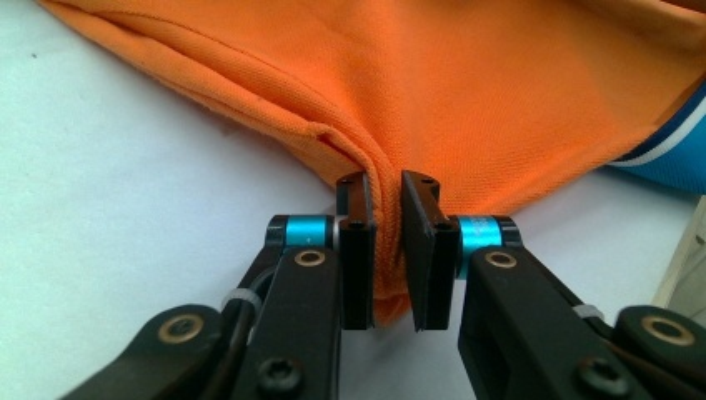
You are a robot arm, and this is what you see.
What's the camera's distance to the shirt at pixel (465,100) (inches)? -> It's 6.1 inches away.
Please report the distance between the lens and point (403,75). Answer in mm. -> It's 141 millimeters away.
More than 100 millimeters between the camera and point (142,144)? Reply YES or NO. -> YES.
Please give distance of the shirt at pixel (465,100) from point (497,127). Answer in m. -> About 0.019 meters apart.
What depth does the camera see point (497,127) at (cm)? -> The depth is 14.7 centimeters.
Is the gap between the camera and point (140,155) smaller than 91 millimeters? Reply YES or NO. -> NO.
